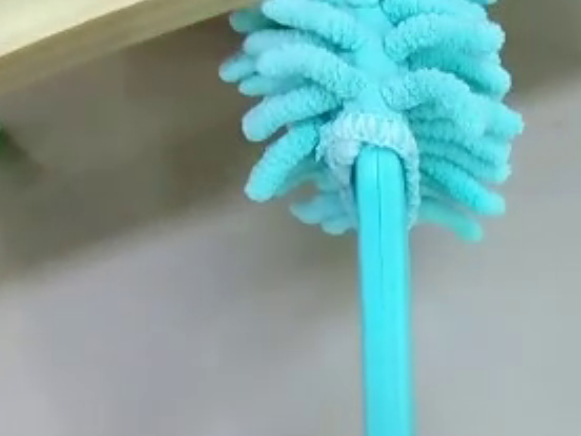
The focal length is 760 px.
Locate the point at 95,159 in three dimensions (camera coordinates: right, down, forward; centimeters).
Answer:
(-8.2, -2.5, 31.6)

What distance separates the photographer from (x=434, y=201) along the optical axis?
0.17 m

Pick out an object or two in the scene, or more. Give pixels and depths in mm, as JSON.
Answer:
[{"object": "duster", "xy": [386, 76], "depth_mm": 152}]

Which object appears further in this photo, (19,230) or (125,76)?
(125,76)

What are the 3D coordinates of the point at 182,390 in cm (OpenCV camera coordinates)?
(-4.2, 6.5, 28.4)

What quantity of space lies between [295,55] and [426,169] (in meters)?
0.04

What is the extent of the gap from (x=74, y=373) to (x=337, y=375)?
0.336ft

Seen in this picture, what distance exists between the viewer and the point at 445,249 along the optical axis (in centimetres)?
30.0

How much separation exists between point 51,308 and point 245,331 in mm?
79

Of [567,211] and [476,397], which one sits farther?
[567,211]

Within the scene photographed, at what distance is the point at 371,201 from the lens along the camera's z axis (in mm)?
146

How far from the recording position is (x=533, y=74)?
0.33 m

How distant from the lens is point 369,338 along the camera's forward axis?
5.43 inches

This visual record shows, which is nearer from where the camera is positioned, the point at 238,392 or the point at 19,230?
the point at 238,392

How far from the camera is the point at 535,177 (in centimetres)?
31.0

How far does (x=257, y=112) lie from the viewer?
0.16 metres

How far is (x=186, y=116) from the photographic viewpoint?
1.055ft

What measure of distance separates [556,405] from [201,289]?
0.481 ft
